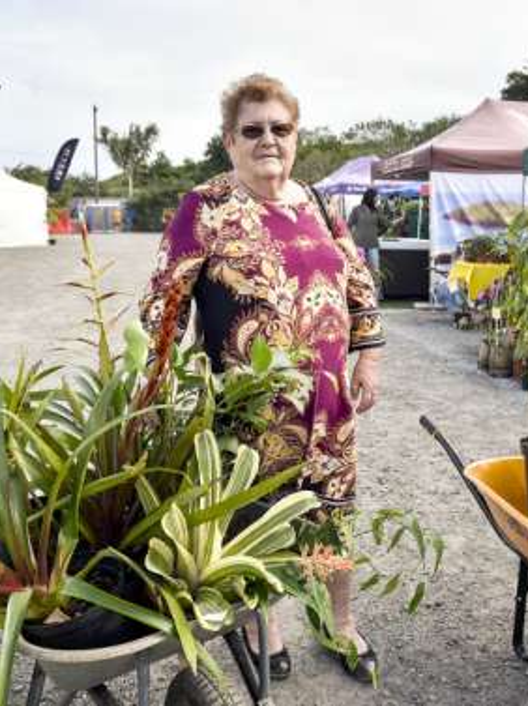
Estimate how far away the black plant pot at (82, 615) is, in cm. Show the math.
Edge pixels: (21, 630), (152, 630)
Physical span ≈ 20.0 cm
Span in the image = 152 - 21 = 131 px
Focal length ≈ 760 px
Depth = focal length · physical span / span in the image = 760 · 20.0 / 131 = 116.0 cm
